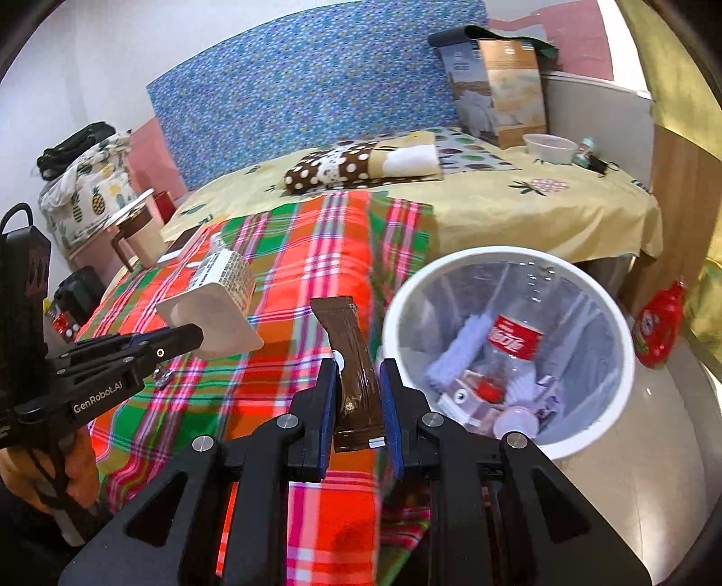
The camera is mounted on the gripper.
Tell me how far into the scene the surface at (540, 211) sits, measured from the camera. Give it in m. 0.511 m.
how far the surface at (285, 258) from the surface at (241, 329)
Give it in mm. 190 mm.
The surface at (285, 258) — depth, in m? 0.358 m.
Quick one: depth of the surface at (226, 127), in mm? 1201 mm.
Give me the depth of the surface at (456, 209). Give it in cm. 55.6 cm.
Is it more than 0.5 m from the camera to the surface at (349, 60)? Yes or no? Yes.
